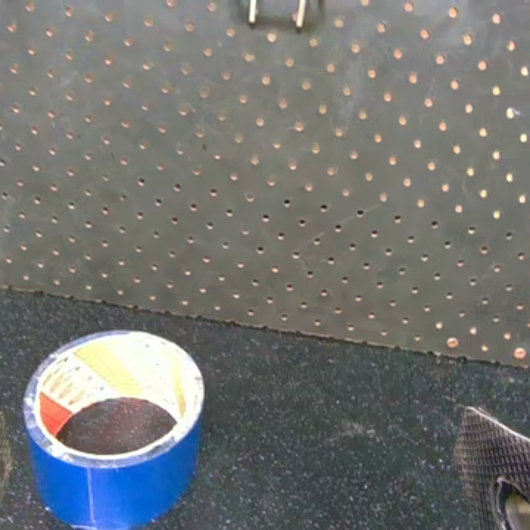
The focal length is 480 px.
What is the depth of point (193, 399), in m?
0.240
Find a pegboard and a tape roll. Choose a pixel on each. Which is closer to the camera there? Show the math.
Pegboard: at (402, 175), depth ≈ 31.9 cm
Tape roll: at (105, 490), depth ≈ 21.1 cm
Depths: 21.1 < 31.9
Closer: tape roll
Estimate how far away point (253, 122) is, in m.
0.316
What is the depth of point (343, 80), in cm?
30.0
